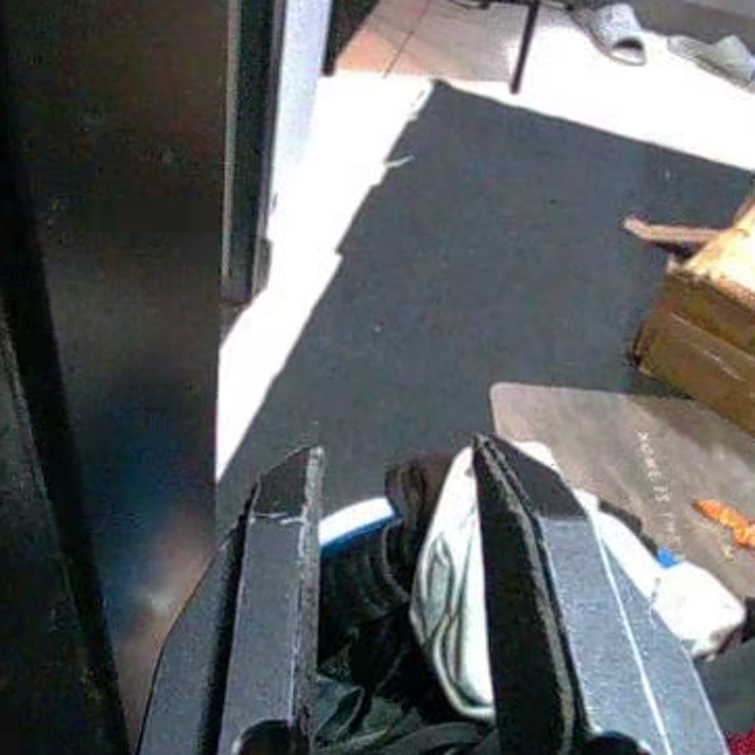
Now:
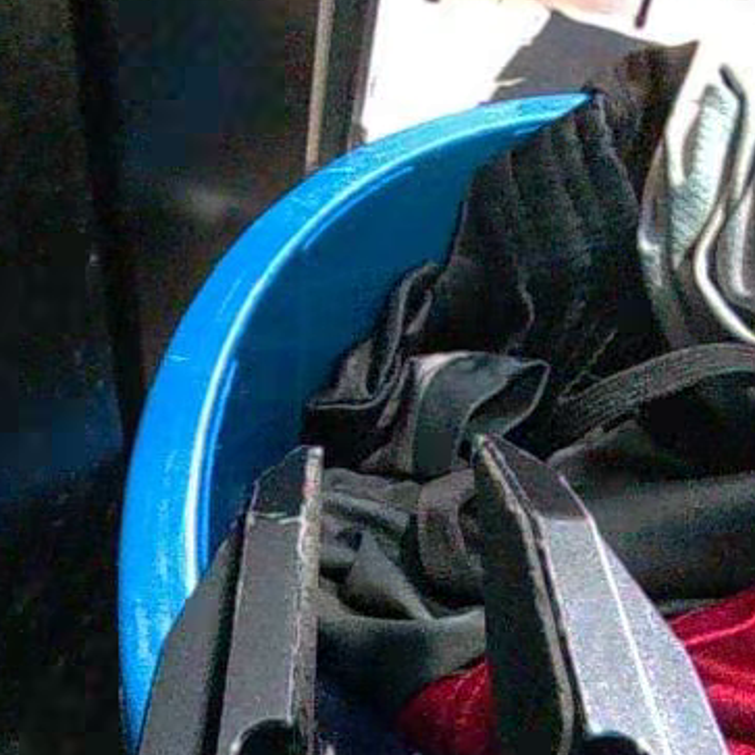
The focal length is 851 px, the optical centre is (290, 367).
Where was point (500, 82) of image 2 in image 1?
[389, 163]
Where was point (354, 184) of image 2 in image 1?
hidden
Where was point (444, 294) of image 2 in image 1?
hidden
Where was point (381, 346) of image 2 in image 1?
hidden
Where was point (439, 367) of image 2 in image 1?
hidden
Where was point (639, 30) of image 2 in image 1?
[515, 96]
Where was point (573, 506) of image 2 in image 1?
on the gripper
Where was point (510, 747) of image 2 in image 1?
on the gripper
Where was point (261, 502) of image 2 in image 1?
on the gripper
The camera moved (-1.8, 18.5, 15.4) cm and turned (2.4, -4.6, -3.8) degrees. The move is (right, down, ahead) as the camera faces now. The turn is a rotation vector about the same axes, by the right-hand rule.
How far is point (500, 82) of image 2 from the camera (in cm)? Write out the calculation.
Match in image 1: (389, 163)
Lens distortion: small
Corrected for the turn = (389, 163) rotated by (-2.4, 4.6, 3.8) degrees = (470, 207)
Disparity in y = 207 - 82 = 125 px
Pixels from centre = 207 - 367 = -160 px
Depth = (focal length · move down - pixels from centre · move ahead) / disparity = (851 · 18.5 - (-160) · 15.4) / 125 = (15743.5 - (-2464)) / 125 = 18207.5 / 125 = 145.7 cm
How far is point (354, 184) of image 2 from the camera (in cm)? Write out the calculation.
Match in image 1: hidden, so can't triangulate
Depth by eye ≈ 22.6 cm
